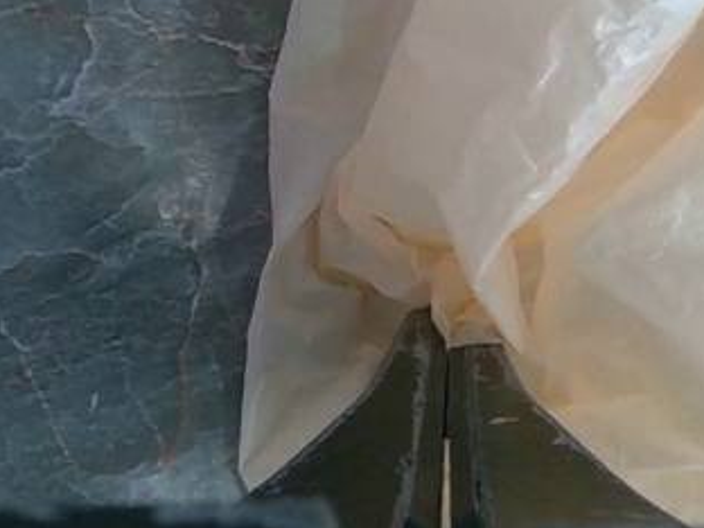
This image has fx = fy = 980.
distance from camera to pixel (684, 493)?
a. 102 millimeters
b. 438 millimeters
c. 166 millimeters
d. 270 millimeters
c
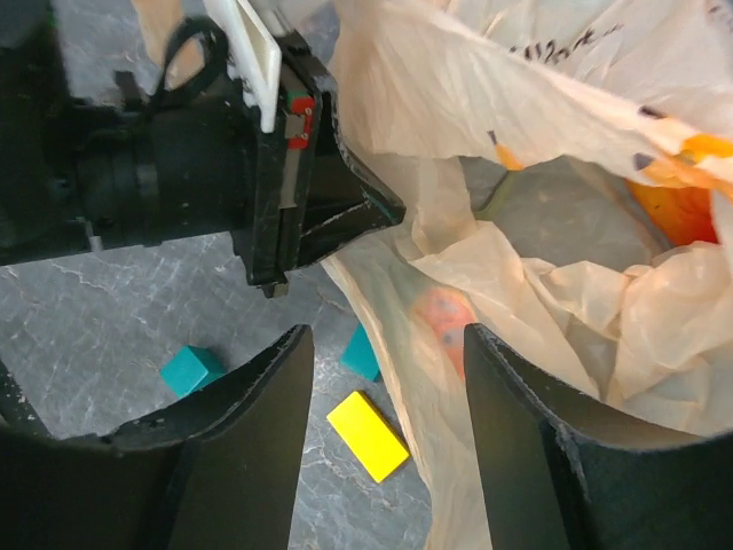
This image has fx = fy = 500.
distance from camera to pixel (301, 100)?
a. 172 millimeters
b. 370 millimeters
a
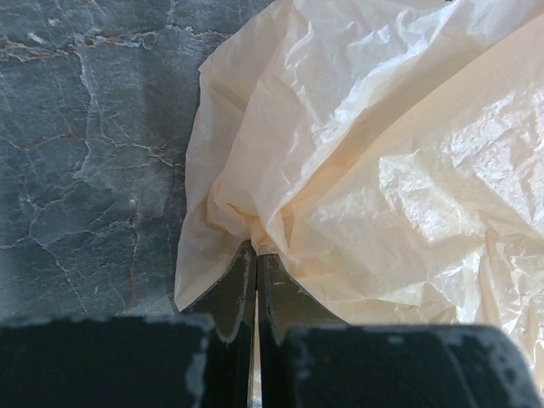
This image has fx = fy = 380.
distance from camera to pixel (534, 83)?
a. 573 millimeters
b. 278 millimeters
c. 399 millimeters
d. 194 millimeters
d
